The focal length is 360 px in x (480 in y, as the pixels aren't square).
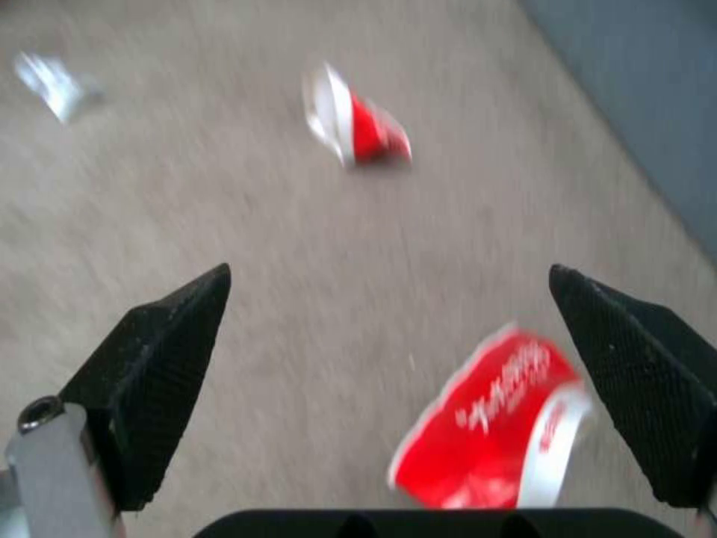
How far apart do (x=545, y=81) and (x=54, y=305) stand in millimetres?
544

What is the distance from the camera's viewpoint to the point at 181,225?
30.9 centimetres

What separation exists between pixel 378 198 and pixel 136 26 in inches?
15.28

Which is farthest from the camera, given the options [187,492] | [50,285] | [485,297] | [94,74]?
[94,74]

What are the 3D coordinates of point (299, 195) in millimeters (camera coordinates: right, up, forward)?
(-55, 51, 334)

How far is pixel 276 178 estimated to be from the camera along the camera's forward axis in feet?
1.125

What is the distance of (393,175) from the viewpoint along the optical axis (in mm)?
356

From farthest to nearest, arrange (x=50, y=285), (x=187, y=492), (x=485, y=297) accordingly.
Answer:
(x=485, y=297)
(x=50, y=285)
(x=187, y=492)

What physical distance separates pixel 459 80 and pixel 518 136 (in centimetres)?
9.8

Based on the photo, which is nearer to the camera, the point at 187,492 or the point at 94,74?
the point at 187,492

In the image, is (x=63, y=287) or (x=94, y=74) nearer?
(x=63, y=287)

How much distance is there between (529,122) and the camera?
0.416 m

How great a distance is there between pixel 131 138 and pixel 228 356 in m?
0.226

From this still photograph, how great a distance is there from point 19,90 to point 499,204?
0.514 meters

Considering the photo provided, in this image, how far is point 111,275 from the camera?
0.280 m

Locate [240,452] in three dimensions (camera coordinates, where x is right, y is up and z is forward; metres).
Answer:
(-0.074, -0.086, 0.225)

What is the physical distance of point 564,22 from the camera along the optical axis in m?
0.521

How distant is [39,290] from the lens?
270mm

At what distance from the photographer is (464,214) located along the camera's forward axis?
335mm

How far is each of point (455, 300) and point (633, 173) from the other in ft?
0.841

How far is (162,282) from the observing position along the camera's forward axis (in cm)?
27.9

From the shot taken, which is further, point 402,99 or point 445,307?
point 402,99

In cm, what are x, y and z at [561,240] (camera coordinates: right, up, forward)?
(20.3, 2.1, 36.0)
